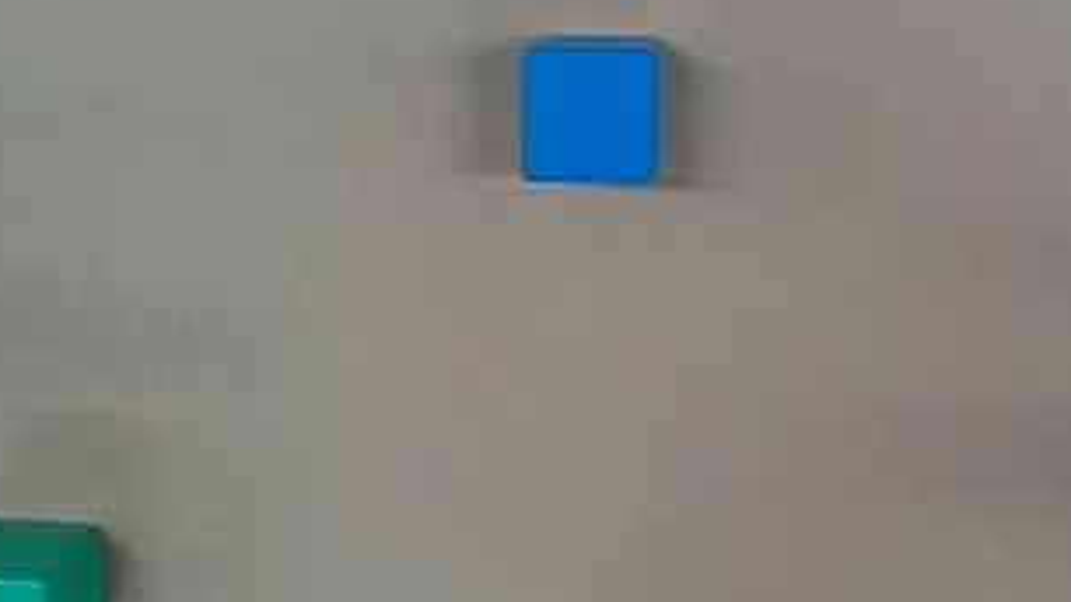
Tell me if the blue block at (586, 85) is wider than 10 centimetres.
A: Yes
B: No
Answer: B
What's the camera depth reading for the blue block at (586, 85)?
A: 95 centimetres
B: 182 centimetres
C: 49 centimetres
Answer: C
